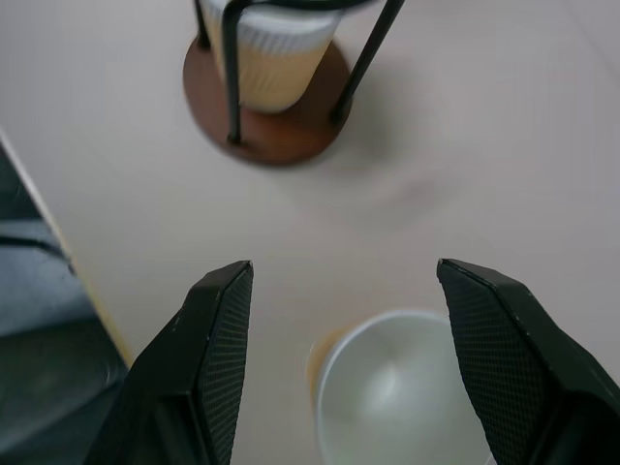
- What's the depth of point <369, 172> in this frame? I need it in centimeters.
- About 25.3 cm from the camera.
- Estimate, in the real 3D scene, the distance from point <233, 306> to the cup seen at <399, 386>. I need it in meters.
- They're about 0.181 m apart.
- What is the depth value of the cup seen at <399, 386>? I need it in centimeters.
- Roughly 23.1 cm.
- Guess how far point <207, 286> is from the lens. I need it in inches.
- About 3.1 in from the camera.
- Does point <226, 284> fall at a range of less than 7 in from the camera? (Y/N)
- Y
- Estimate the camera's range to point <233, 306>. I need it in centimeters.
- Estimated at 8.3 cm.
